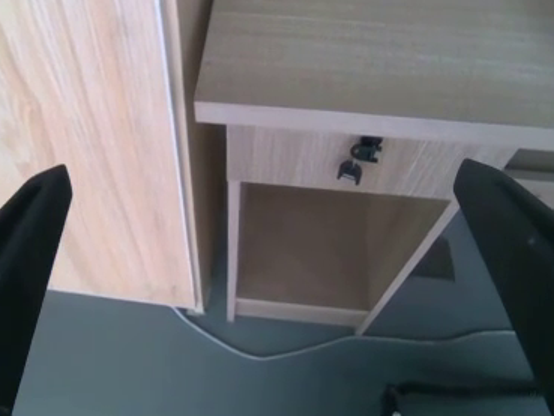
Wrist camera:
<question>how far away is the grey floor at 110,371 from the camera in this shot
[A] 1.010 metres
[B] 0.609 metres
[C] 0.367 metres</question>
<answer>[A]</answer>
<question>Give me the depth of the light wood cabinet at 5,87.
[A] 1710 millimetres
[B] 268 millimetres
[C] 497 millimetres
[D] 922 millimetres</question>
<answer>[C]</answer>
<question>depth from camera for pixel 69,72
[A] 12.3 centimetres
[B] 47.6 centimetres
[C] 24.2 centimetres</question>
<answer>[B]</answer>
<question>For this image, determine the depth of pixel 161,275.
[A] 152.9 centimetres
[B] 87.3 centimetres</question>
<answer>[B]</answer>
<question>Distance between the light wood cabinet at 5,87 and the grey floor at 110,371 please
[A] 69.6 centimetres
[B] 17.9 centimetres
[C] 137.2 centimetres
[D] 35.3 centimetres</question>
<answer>[A]</answer>
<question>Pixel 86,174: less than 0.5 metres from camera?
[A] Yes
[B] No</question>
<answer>[B]</answer>
